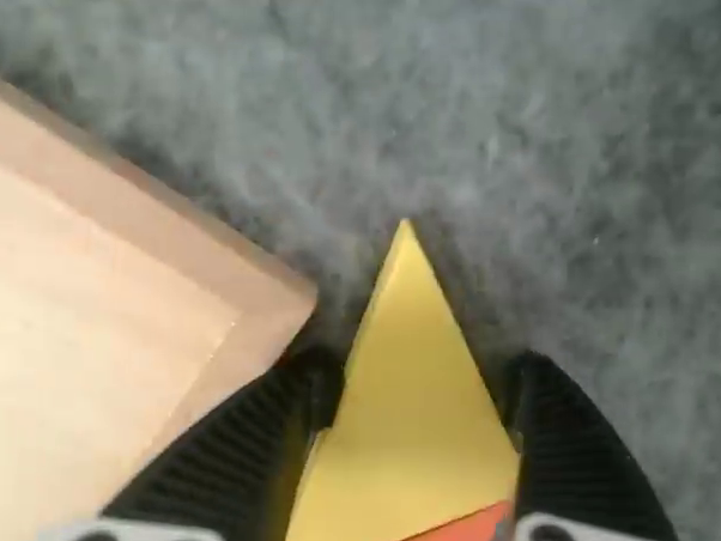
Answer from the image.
Measured in 3D, the distance from the point at (674, 114) to the point at (581, 102) is 1.9 centimetres.
Measured in 3D, the distance from the point at (638, 140) to the point at (207, 174) is 8.4 centimetres.
Measured in 3D, the distance from the point at (56, 423) to the point at (20, 165) is 5.8 centimetres.
Looking at the point at (56, 454) and the point at (20, 165), the camera sits closer to the point at (20, 165).
From the look of it, the point at (207, 174) is 10.5 centimetres from the camera.
Looking through the camera, the point at (674, 114) is about 10.5 centimetres away.
The point at (638, 140) has a depth from the camera of 10.7 centimetres.
